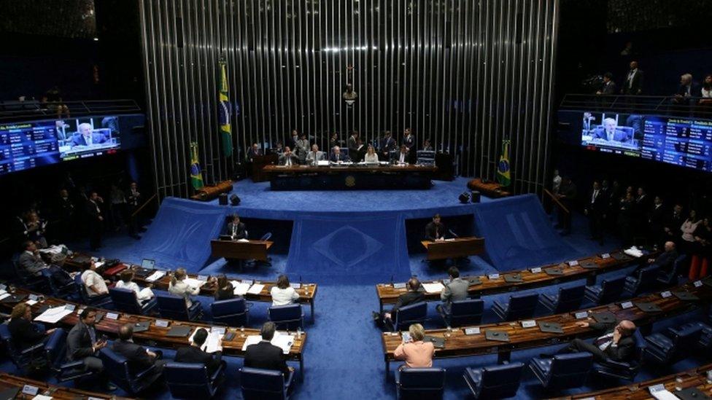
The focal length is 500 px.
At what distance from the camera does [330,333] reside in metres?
8.88

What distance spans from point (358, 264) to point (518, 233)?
4.21 meters

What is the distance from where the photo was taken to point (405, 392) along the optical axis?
6195 millimetres

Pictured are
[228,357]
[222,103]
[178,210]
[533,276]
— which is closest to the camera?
[228,357]

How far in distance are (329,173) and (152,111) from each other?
5.43m

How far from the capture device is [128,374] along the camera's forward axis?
6512 millimetres

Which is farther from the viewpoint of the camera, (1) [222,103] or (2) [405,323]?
(1) [222,103]

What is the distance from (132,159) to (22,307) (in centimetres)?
917

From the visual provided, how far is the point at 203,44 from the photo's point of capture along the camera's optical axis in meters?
16.0

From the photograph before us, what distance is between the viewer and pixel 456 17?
17.5m

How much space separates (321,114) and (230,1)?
4879 mm

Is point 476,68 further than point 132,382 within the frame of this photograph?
Yes

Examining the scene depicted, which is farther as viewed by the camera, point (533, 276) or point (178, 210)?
point (178, 210)

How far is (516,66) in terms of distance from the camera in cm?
1559

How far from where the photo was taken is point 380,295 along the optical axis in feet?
29.2

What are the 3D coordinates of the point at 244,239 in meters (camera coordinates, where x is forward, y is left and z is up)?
(11.73, 2.59, -0.92)

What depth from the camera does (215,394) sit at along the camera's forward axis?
6957mm

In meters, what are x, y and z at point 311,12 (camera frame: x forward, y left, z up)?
(18.08, 1.61, 6.72)

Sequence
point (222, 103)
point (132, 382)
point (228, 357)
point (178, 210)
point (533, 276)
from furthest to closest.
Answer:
point (222, 103) → point (178, 210) → point (533, 276) → point (228, 357) → point (132, 382)

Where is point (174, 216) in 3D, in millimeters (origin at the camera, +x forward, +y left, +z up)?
(13234, 4756, -440)

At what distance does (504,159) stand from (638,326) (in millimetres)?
8287

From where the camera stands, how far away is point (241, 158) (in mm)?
17688

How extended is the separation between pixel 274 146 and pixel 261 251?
7799mm
